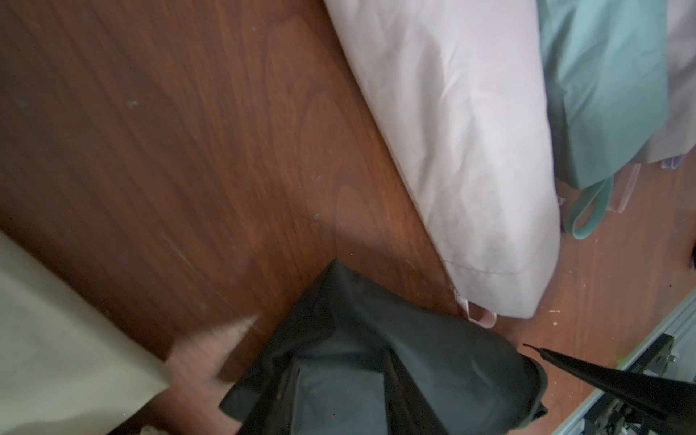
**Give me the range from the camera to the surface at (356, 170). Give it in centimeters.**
The surface at (356, 170) sits about 11.5 cm away.

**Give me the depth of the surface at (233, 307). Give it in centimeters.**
That's 10.7 cm.

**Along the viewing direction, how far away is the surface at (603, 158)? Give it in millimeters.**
Its depth is about 139 mm.

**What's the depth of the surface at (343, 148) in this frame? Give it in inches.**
Maybe 4.3 in.

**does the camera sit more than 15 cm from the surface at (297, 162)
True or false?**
false

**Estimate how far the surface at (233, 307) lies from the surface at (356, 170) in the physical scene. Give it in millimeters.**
79 mm or so.

